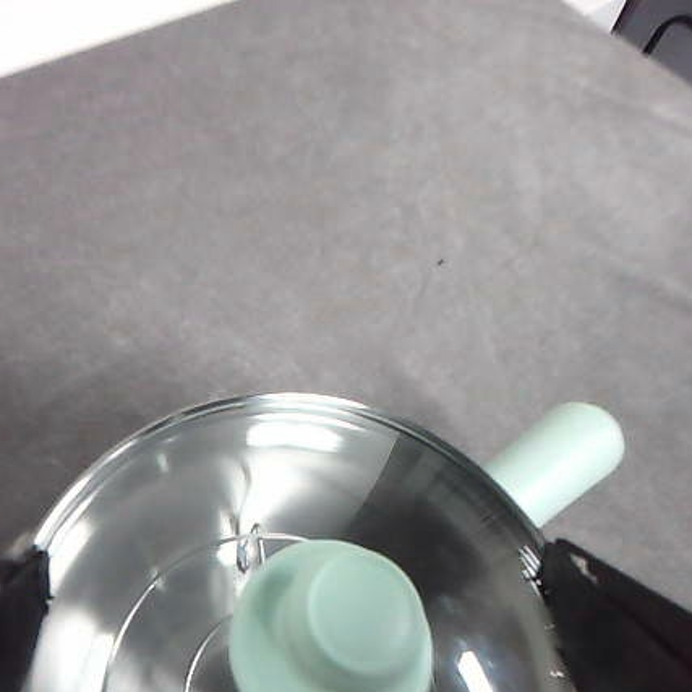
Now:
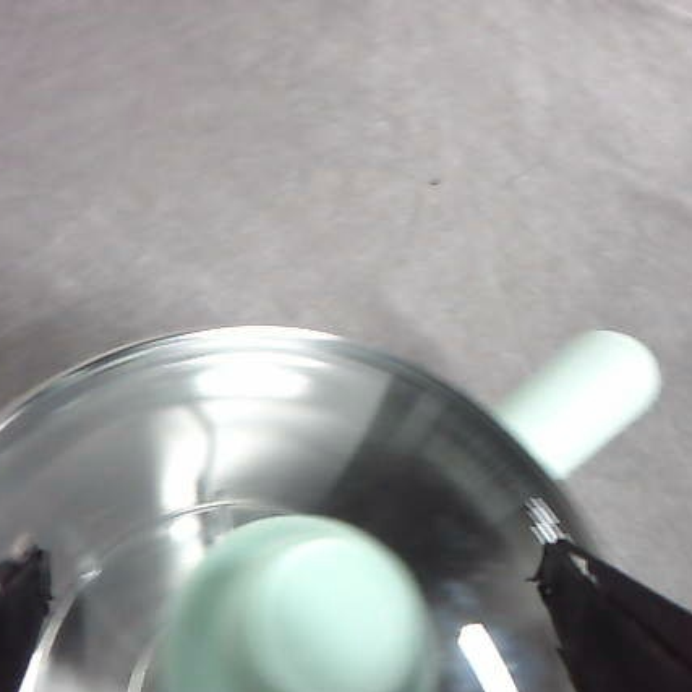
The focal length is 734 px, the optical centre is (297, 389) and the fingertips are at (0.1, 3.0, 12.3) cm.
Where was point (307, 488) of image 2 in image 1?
[329, 523]
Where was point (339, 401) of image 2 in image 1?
[358, 453]
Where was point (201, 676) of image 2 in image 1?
[264, 651]
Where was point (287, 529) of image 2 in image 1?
[324, 547]
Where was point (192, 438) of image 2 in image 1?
[238, 480]
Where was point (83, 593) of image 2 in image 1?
[149, 600]
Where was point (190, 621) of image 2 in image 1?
[254, 611]
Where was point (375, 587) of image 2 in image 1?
[395, 590]
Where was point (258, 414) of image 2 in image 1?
[292, 462]
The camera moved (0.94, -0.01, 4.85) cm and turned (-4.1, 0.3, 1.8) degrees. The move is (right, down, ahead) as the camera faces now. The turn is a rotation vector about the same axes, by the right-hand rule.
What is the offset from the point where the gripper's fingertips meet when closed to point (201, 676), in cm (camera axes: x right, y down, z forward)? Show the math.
Match in image 1: (264, 651)
Lens distortion: small
Without the rotation = (264, 651) rotated by (4.1, -0.3, -1.8) degrees = (268, 594)
Disparity in y = 594 - 676 = -82 px
Pixels from centre = 594 - 389 = 205 px
Depth = (focal length · move down - pixels from centre · move ahead) / disparity = (734 · (-0.01) - 205 · 4.85) / (-82) = (-7.34 - 994.25) / (-82) = -1001.59 / (-82) = 12.2 cm
Right of the camera = (x - centre x) · depth / focal length = (201 - 297) · 12.2 / 734 = -1.6 cm
Down from the camera = (y - centre y) · depth / focal length = (676 - 389) · 12.2 / 734 = 4.8 cm
From the fingertips = (right, down, depth) - fingertips = (-1.6, 4.8, 12.2) - (0.1, 3.0, 12.3) = (-1.7, 1.8, -0.1) cm
Between the fingers? maybe
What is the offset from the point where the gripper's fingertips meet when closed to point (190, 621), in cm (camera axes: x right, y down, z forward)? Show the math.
Match in image 1: (254, 611)
Lens distortion: small
Without the rotation = (254, 611) rotated by (4.1, -0.3, -1.8) degrees = (257, 556)
Disparity in x = 257 - 190 = 67 px
Pixels from centre = 257 - 297 = -40 px
Depth = (focal length · move right - pixels from centre · move ahead) / disparity = (734 · 0.94 - (-40) · 4.85) / 67 = (689.96 - (-194)) / 67 = 883.96 / 67 = 13.2 cm
Right of the camera = (x - centre x) · depth / focal length = (190 - 297) · 13.2 / 734 = -1.9 cm
Down from the camera = (y - centre y) · depth / focal length = (621 - 389) · 13.2 / 734 = 4.2 cm
From the fingertips = (right, down, depth) - fingertips = (-1.9, 4.2, 13.2) - (0.1, 3.0, 12.3) = (-2.0, 1.2, 0.9) cm
Between the fingers? maybe
